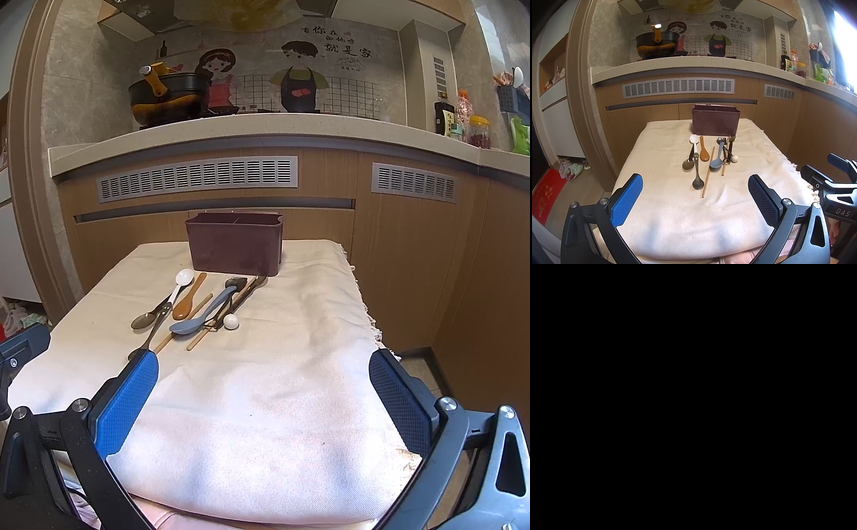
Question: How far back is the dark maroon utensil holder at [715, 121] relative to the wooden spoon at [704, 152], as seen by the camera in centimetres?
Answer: Around 7 centimetres

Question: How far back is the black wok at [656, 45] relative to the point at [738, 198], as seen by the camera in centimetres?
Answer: Around 34 centimetres

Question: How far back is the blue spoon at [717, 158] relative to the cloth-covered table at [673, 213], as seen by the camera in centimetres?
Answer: Around 15 centimetres

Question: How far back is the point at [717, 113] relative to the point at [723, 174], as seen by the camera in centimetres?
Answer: Around 14 centimetres

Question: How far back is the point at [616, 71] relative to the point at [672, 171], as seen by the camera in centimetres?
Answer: Around 15 centimetres

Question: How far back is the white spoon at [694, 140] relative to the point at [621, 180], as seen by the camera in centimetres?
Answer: Around 17 centimetres

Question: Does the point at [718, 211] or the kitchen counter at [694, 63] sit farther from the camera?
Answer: The kitchen counter at [694, 63]

